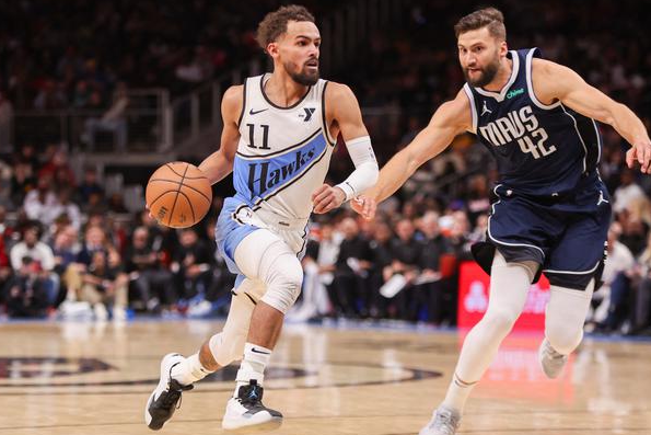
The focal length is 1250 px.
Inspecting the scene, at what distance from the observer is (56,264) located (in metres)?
18.8

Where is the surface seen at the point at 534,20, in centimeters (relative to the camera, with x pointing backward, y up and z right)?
(-2323, 365, 388)

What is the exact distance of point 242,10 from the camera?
1005 inches

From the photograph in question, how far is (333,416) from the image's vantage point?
284 inches

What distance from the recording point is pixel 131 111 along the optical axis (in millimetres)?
23250

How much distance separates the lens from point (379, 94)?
22685 mm

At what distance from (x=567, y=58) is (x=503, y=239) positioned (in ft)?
51.5

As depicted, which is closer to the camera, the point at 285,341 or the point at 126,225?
the point at 285,341

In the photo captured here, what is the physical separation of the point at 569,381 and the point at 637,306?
580 cm

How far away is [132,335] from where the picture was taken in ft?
46.7

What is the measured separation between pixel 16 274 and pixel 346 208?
16.6 feet

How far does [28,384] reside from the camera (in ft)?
28.9

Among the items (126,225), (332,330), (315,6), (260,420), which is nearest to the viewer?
(260,420)

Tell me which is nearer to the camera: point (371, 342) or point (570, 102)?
point (570, 102)

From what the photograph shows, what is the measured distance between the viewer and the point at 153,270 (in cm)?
1949

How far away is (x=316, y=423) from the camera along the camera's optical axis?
6907 millimetres

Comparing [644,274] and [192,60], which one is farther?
[192,60]

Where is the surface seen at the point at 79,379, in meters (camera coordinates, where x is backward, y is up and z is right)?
(-9.12, -1.19, -1.80)

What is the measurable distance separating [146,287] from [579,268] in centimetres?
1370

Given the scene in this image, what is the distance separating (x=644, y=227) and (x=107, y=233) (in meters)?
8.43

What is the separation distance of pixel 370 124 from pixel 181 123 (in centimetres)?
386

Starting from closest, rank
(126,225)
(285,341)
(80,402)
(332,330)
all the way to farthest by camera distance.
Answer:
(80,402) < (285,341) < (332,330) < (126,225)

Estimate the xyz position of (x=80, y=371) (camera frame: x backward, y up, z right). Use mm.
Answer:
(-9727, -1206, -1916)
